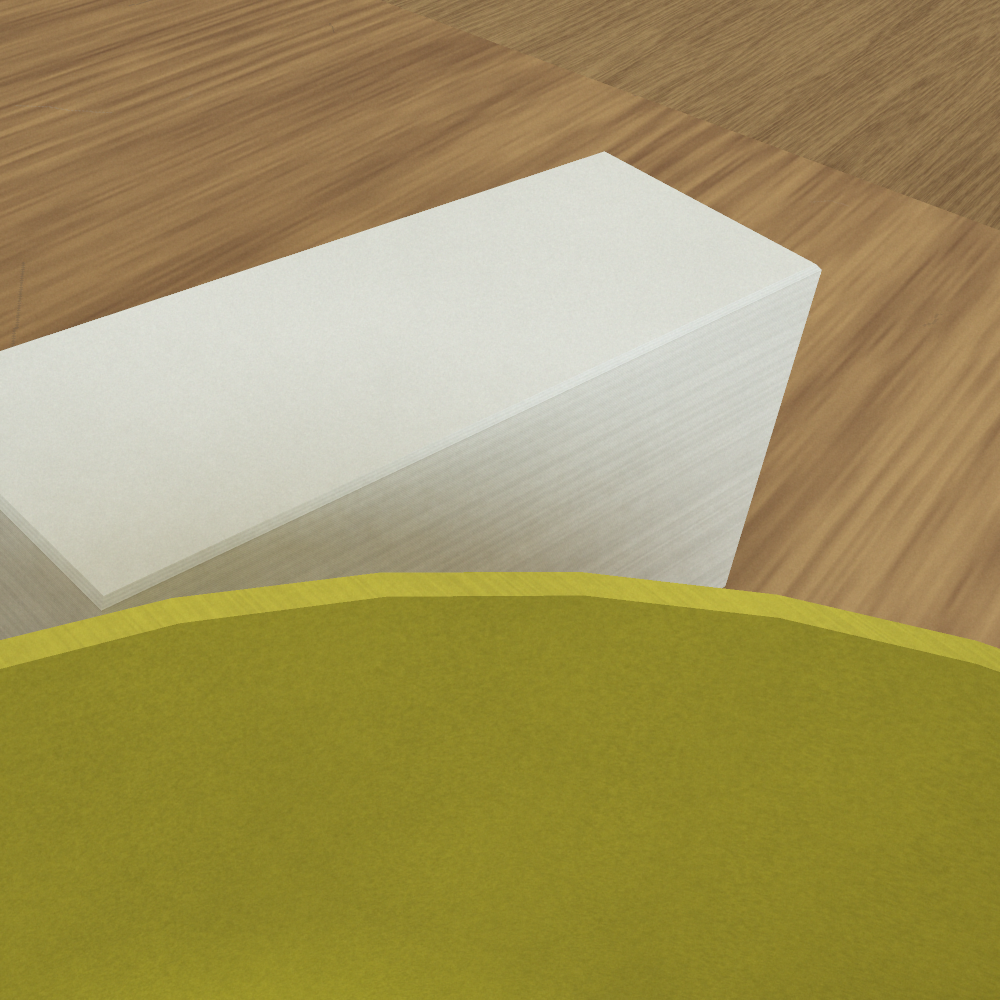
**Question:** What distance separates the point at x=622, y=40 from the camera? Reply in plain English.
**Answer:** The point at x=622, y=40 appears at a camera distance of 103.3 in.

**Question:** Let me know the depth of the point at x=774, y=865. Reply in plain English.
**Answer:** The distance between the lens and the point at x=774, y=865 is 5.5 in.

**Question:** Does the point at x=647, y=946 appear deeper in the image than the point at x=378, y=263?
**Answer:** no

**Question:** How far away from the viewer does the point at x=442, y=256 sit? Reply in plain English.
**Answer:** As far as I can tell, the point at x=442, y=256 is 9.3 in from the camera.

**Question:** I'd like to know which is nearer the camera: the point at x=102, y=11 or the point at x=348, y=861. Reply in plain English.
**Answer:** Of the point at x=102, y=11 and the point at x=348, y=861, the one in front from the camera's view is the point at x=348, y=861.

